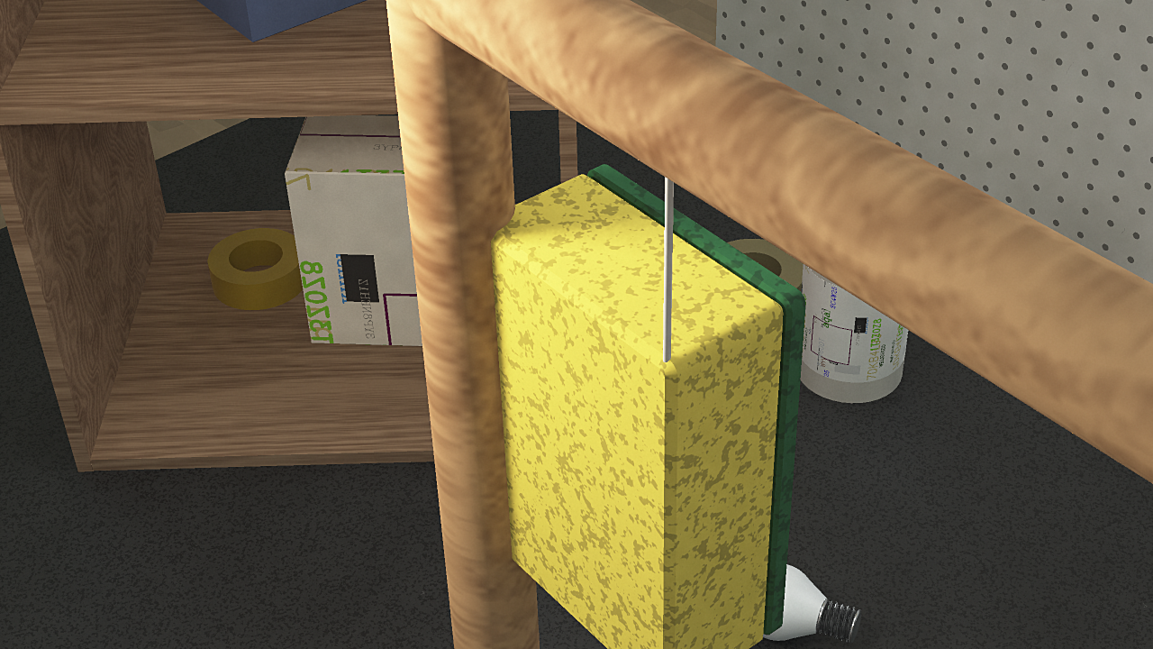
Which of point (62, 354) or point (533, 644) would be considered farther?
point (62, 354)

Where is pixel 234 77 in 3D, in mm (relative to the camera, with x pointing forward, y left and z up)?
(769, 158, 114)

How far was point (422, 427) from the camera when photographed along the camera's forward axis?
90.0 cm

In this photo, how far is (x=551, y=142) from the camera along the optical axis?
113.3 cm

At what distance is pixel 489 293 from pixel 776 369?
73 millimetres

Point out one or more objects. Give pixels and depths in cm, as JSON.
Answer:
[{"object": "box", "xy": [354, 231], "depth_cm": 90.5}]

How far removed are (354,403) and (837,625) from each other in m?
0.300

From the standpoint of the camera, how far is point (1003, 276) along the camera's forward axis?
0.827ft

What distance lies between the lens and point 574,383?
1.269ft

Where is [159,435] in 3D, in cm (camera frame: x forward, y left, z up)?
(90.0, 22.5, -6.0)

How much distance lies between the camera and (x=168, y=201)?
108.8 cm

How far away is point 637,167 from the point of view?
43.59 inches

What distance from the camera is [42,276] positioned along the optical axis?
0.816 meters

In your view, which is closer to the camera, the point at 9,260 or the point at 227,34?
the point at 227,34

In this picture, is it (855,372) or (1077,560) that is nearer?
(1077,560)

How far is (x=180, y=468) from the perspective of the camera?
2.923 feet

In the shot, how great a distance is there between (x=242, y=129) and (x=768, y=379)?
33.08 inches

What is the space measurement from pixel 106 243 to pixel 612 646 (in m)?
0.582
